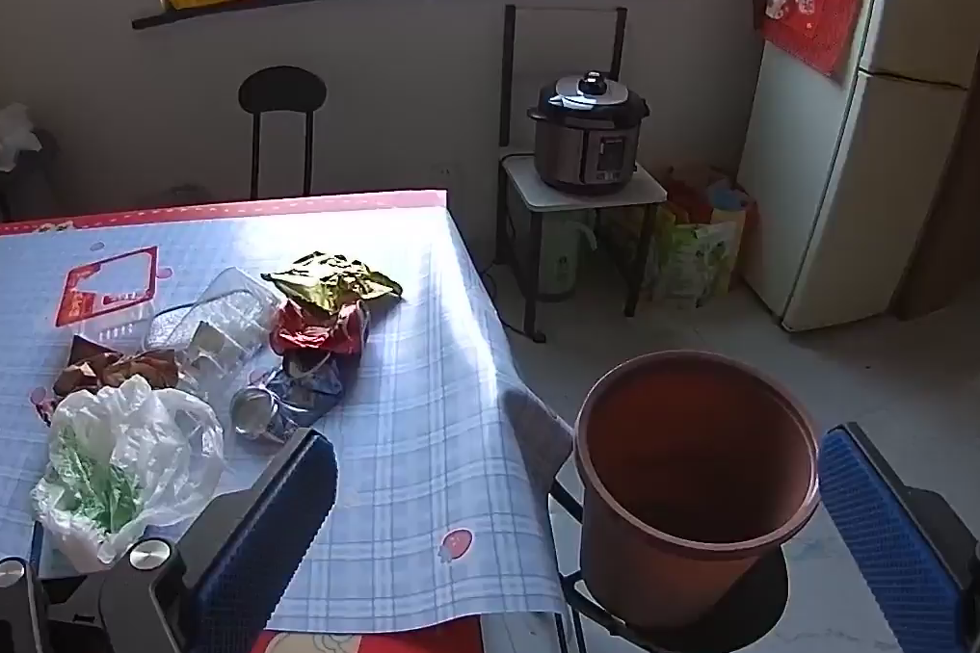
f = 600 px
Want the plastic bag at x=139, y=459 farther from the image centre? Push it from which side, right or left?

Right

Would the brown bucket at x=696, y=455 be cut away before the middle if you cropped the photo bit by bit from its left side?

No

